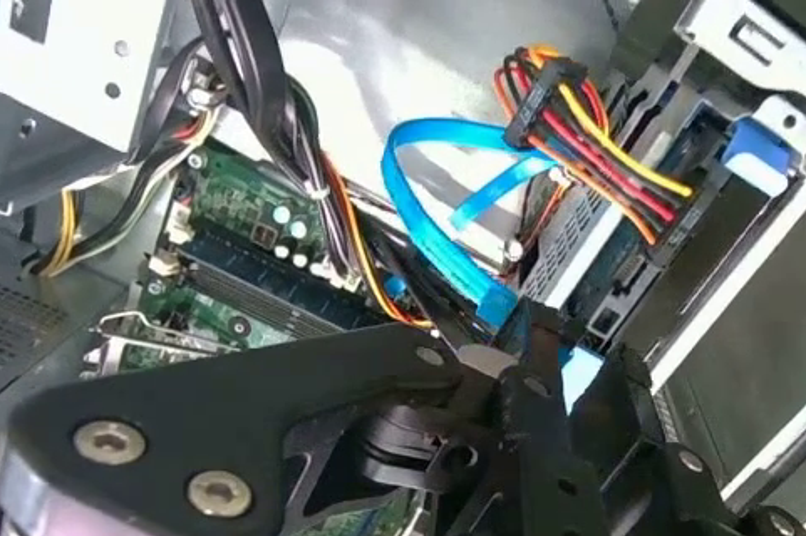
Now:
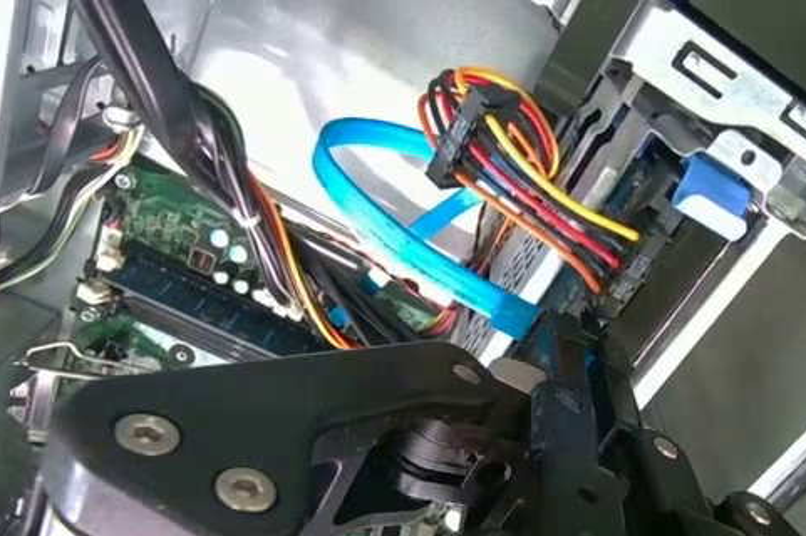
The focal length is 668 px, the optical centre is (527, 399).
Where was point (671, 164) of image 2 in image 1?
[719, 131]
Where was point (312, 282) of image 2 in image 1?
[372, 252]
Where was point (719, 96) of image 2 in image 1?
[768, 64]
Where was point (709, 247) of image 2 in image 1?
[752, 203]
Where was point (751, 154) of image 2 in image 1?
[792, 119]
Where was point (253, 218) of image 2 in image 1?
[324, 190]
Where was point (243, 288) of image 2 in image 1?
[302, 262]
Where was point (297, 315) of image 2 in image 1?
[352, 286]
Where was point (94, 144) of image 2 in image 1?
[175, 125]
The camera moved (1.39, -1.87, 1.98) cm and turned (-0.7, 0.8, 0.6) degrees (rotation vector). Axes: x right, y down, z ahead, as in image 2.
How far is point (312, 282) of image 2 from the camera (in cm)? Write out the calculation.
Match in image 1: (372, 252)
Lens distortion: small
Corrected for the turn = (372, 252) rotated by (0.7, -0.8, -0.6) degrees = (360, 245)
Shift in x = 360 - 312 = 48 px
Pixels from centre = 360 - 527 = -167 px
Depth = (focal length * move right - pixels from centre * move ahead) / shift = (668 * 1.39 - (-167) * 1.98) / 48 = (928.52 - (-330.66)) / 48 = 1259.18 / 48 = 26.2 cm
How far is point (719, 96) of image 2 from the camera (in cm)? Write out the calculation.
Match in image 1: (768, 64)
Lens distortion: small
Corrected for the turn = (768, 64) rotated by (0.7, -0.8, -0.6) degrees = (755, 53)
Shift in y = 53 - 96 = -43 px
Pixels from centre = 53 - 399 = -346 px
Depth = (focal length * move down - pixels from centre * move ahead) / shift = (668 * (-1.87) - (-346) * 1.98) / (-43) = (-1249.16 - (-685.08)) / (-43) = -564.08 / (-43) = 13.1 cm
